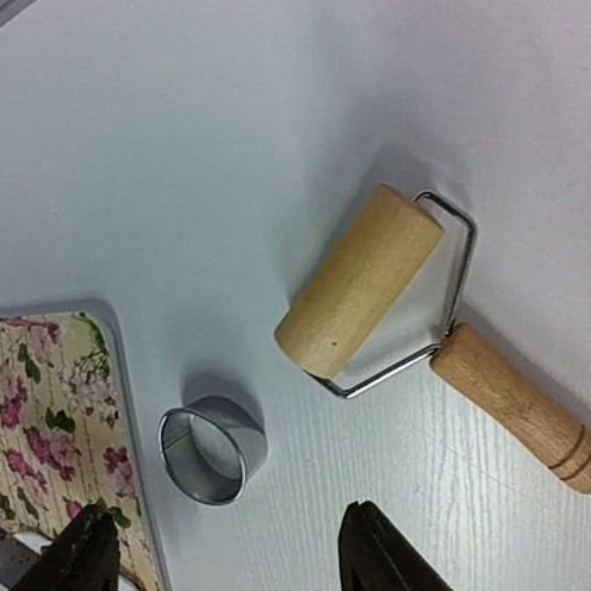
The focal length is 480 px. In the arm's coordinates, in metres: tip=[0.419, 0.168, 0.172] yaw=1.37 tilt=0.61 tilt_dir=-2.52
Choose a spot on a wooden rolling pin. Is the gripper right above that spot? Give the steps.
Wooden rolling pin: at (370, 266)
Going straight down, the gripper lands at: (384, 358)
Error right in the image ≈ -0.002 m
Error up in the image ≈ 0.050 m
Image right, in the arm's axes = (cos(yaw), sin(yaw)) = (cos(1.37), sin(1.37)) = (0.199, 0.980)
Image up, in the arm's axes = (-sin(yaw), cos(yaw)) = (-0.980, 0.199)
Move = error right × image right + error up × image up = -0.002 × (0.199, 0.980) + 0.050 × (-0.980, 0.199) = (-0.049, 0.008) m
Goal = tip + move = (0.419, 0.168) + (-0.049, 0.008) = (0.370, 0.176) m
Distance to move = √((-0.049)² + 0.008²) = 0.050 m
Lined up (within 0.02 m)? 0.050 ≥ 0.02, so no
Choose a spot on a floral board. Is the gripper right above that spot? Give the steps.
Floral board: at (39, 376)
Going straight down, the gripper lands at: (384, 358)
Error right in the image ≈ -0.273 m
Error up in the image ≈ -0.043 m
Image right, in the arm's axes = (cos(yaw), sin(yaw)) = (cos(1.37), sin(1.37)) = (0.199, 0.980)
Image up, in the arm's axes = (-sin(yaw), cos(yaw)) = (-0.980, 0.199)
Move = error right × image right + error up × image up = -0.273 × (0.199, 0.980) + (-0.043) × (-0.980, 0.199) = (-0.012, -0.276) m
Goal = tip + move = (0.419, 0.168) + (-0.012, -0.276) = (0.407, -0.108) m
Distance to move = √((-0.012)² + (-0.276)²) = 0.276 m
Lined up (within 0.02 m)? 0.276 ≥ 0.02, so no
